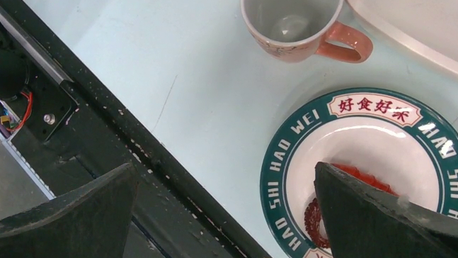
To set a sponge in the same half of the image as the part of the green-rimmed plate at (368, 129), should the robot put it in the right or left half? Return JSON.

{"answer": "right"}

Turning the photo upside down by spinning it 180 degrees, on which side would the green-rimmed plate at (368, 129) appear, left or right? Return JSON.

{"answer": "left"}

